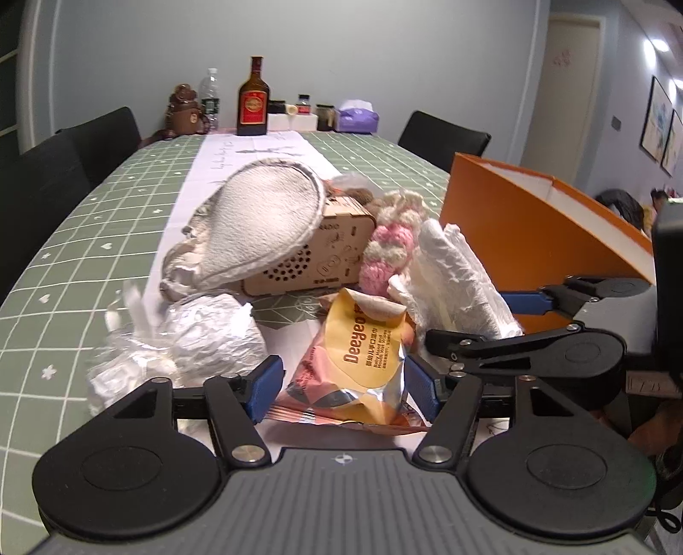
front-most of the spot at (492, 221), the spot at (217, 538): The spot at (217, 538)
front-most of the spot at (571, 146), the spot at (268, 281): The spot at (268, 281)
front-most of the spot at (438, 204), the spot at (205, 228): The spot at (205, 228)
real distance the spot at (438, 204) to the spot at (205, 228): 407 mm
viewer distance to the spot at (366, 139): 964 mm
